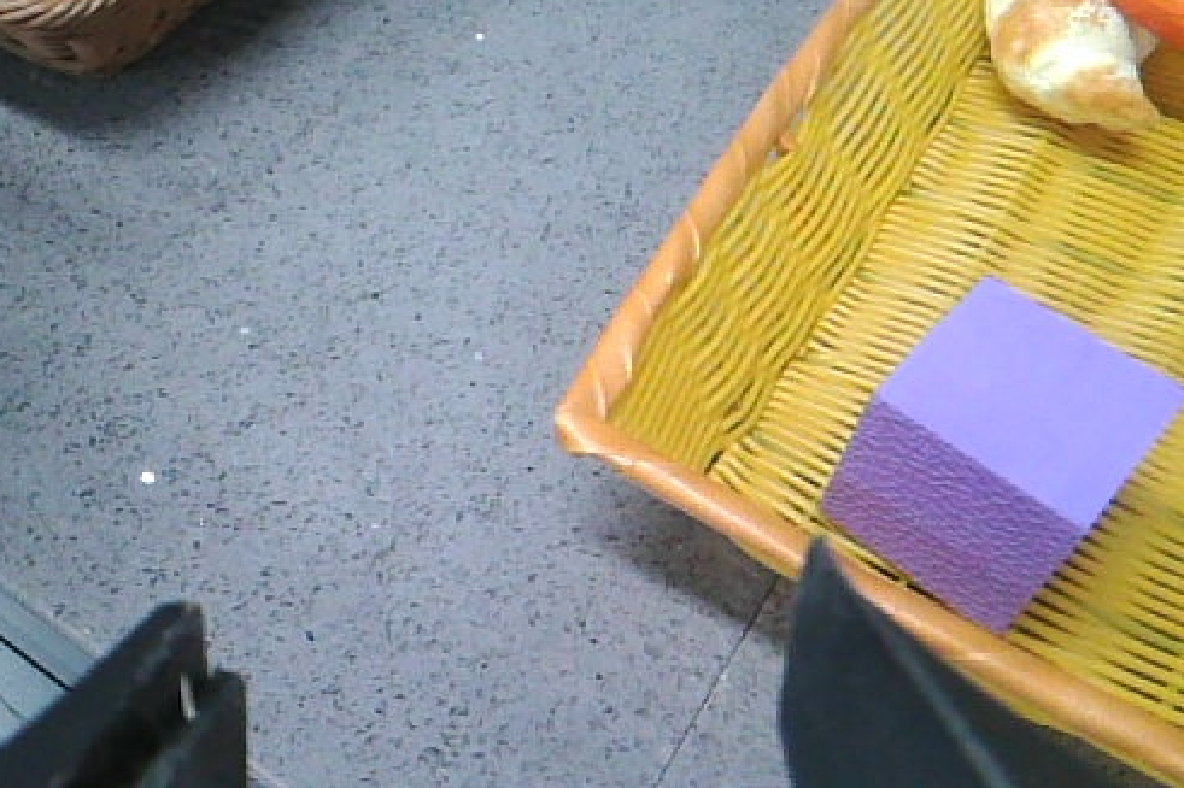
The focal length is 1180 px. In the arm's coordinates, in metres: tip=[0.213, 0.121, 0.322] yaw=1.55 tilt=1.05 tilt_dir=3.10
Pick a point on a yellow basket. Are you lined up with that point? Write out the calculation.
Yellow basket: at (683, 410)
Going straight down, the gripper lands: below the picture
Error right in the picture ≈ 0.058 m
Error up in the picture ≈ 0.157 m
Picture right, in the arm's axes = (cos(yaw), sin(yaw)) = (cos(1.55), sin(1.55)) = (0.021, 1.000)
Picture up, in the arm's axes = (-sin(yaw), cos(yaw)) = (-1.000, 0.021)
Move = error right · picture right + error up · picture up = 0.058 · (0.021, 1.000) + 0.157 · (-1.000, 0.021) = (-0.156, 0.061) m
Target = tip + move = (0.213, 0.121) + (-0.156, 0.061) = (0.057, 0.182) m
Distance to move = √((-0.156)² + 0.061²) = 0.168 m
Lined up (within 0.02 m)? 0.168 ≥ 0.02, so no
